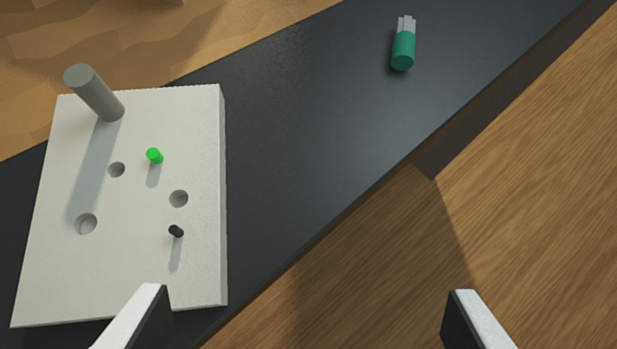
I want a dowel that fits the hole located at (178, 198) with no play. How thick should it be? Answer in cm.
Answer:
1.0
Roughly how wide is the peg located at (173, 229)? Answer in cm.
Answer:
0.5
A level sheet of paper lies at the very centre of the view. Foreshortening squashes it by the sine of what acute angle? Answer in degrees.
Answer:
68
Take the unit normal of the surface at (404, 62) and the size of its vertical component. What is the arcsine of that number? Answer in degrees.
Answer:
0
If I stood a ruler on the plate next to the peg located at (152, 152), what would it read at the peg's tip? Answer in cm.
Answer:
0.7
